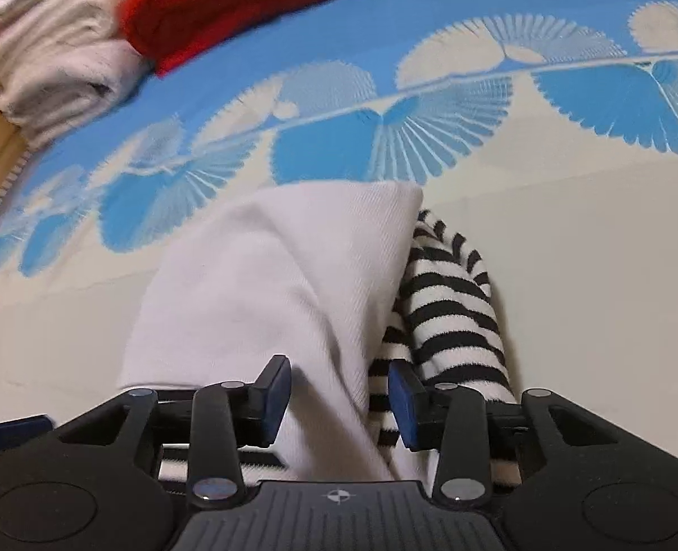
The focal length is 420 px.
The distance from the camera to point (23, 323) is 0.497 meters.
Point (373, 242) appears at a camera distance of 0.158 meters.
Of point (457, 39) and point (85, 158), the camera is farther from point (85, 158).
